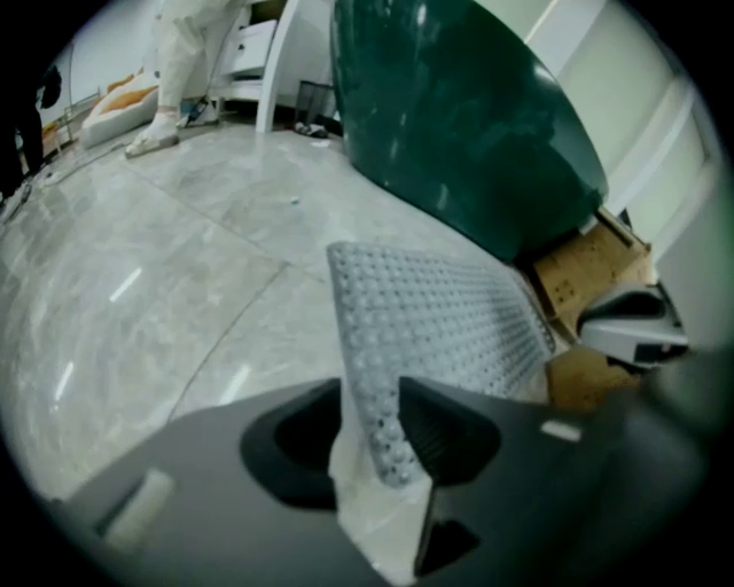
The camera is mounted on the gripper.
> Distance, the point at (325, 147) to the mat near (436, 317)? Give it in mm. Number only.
823
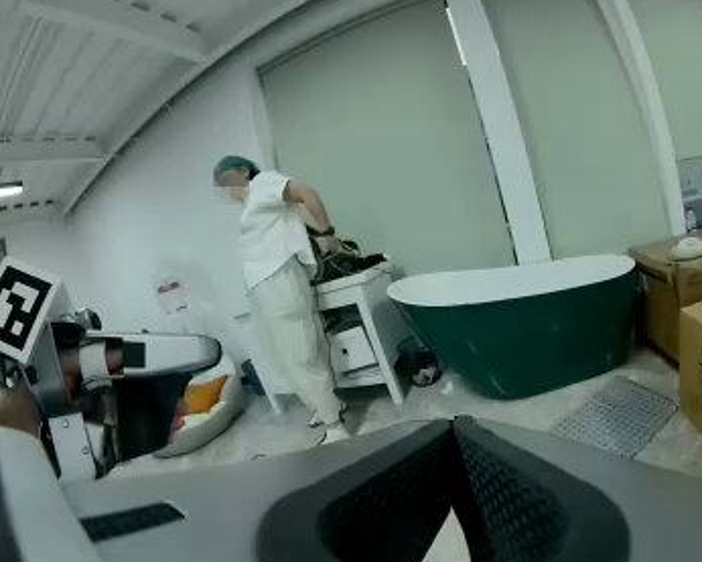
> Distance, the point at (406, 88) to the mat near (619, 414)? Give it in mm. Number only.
2260
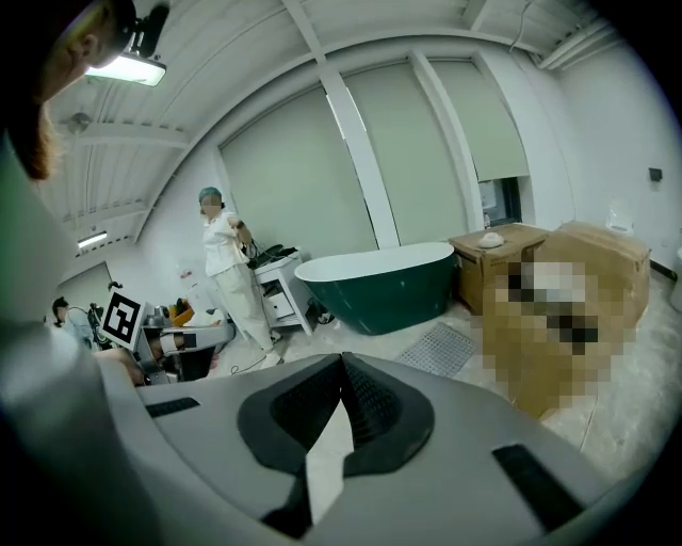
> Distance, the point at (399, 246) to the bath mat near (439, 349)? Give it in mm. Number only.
973
